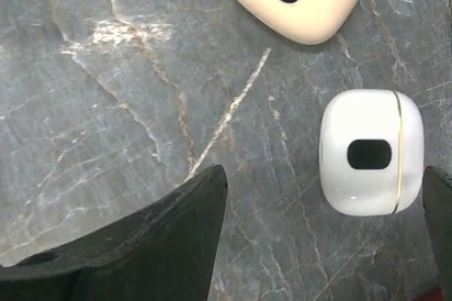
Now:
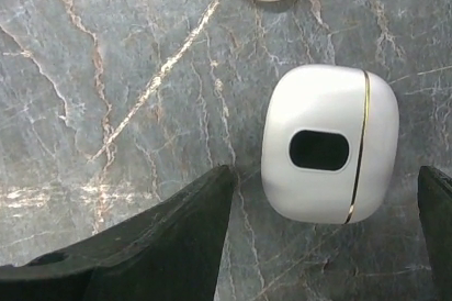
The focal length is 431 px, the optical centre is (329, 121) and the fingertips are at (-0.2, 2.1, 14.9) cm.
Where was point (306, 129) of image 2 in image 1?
[358, 138]
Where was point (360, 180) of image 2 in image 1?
[401, 175]
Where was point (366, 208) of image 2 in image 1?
[408, 197]
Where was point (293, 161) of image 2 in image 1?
[350, 165]
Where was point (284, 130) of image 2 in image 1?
[340, 142]
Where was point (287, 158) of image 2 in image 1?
[346, 163]
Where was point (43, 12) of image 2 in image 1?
[135, 71]
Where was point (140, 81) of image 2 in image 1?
[215, 119]
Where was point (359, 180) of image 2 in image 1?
[401, 175]
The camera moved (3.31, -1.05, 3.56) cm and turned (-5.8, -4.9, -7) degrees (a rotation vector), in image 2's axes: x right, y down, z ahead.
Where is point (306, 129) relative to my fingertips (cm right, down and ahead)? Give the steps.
Same point in image 1: (358, 138)
Lens distortion: small
With the camera's turn undone = (358, 138) rotated by (5.8, 4.9, 7) degrees = (396, 100)
Shift in x = 396 − 306 = 90 px
Pixels from centre = 396 − 329 = 67 px
Depth = (focal length × move right − pixels from centre × move ahead) ÷ shift = (431 × 3.31 − 67 × 3.56) ÷ 90 = (1426.61 − 238.52) ÷ 90 = 1188.09 ÷ 90 = 13.2 cm
Right of the camera = (x − centre x) × depth ÷ focal length = (306 − 329) × 13.2 ÷ 431 = -0.7 cm
Down from the camera = (y − centre y) × depth ÷ focal length = (129 − 121) × 13.2 ÷ 431 = 0.2 cm
Offset = (right, down, depth) − fingertips = (-0.7, 0.2, 13.2) − (-0.2, 2.1, 14.9) = (-0.5, -1.9, -1.7) cm
Between the fingers? no
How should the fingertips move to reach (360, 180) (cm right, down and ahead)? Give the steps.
Same point in image 1: (401, 175)
Lens distortion: small
With the camera's turn undone = (401, 175) rotated by (5.8, 4.9, 7) degrees = (434, 142)
Shift in x = 434 − 360 = 74 px
Pixels from centre = 434 − 329 = 105 px
Depth = (focal length × move right − pixels from centre × move ahead) ÷ shift = (431 × 3.31 − 105 × 3.56) ÷ 74 = (1426.61 − 373.8) ÷ 74 = 1052.81 ÷ 74 = 14.2 cm
Right of the camera = (x − centre x) × depth ÷ focal length = (360 − 329) × 14.2 ÷ 431 = 1.0 cm
Down from the camera = (y − centre y) × depth ÷ focal length = (180 − 121) × 14.2 ÷ 431 = 1.9 cm
Offset = (right, down, depth) − fingertips = (1.0, 1.9, 14.2) − (-0.2, 2.1, 14.9) = (1.2, -0.2, -0.7) cm
Between the fingers? yes
